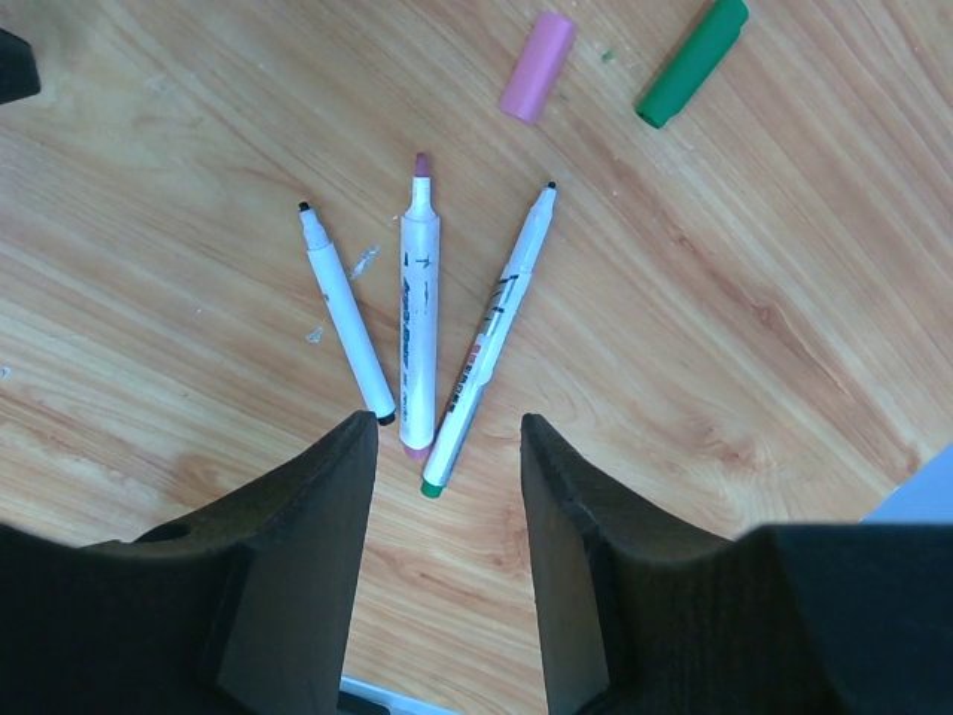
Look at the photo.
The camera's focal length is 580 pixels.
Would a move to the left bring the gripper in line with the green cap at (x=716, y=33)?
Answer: no
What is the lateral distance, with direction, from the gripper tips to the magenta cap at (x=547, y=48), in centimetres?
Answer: right: 2.9 centimetres
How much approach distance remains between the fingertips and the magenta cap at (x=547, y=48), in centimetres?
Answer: 10.0 centimetres
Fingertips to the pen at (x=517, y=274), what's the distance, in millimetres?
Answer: 74 millimetres
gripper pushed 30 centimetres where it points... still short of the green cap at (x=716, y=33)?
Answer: no
